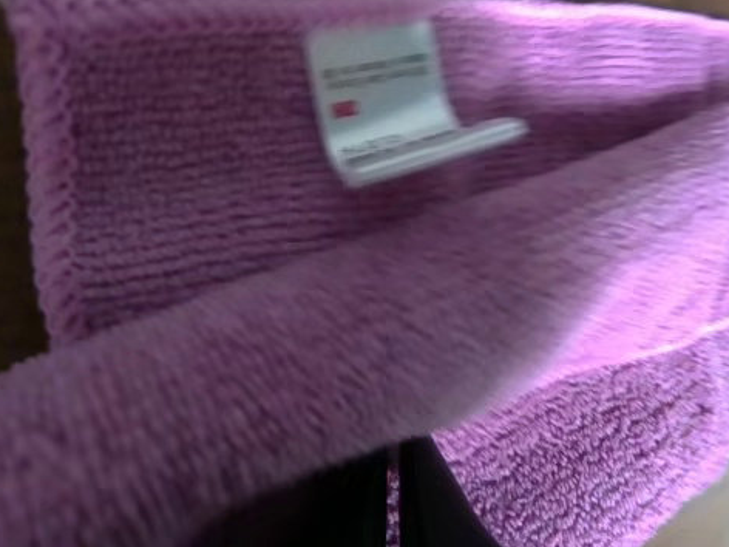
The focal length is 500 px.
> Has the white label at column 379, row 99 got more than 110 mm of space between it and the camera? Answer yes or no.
no
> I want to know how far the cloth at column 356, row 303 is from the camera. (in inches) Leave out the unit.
3.1
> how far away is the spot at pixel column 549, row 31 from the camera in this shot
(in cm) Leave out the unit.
9.9
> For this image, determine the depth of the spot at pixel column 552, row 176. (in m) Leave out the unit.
0.106
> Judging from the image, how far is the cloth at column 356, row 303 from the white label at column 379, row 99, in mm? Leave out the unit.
34
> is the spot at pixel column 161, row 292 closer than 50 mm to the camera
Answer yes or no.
no
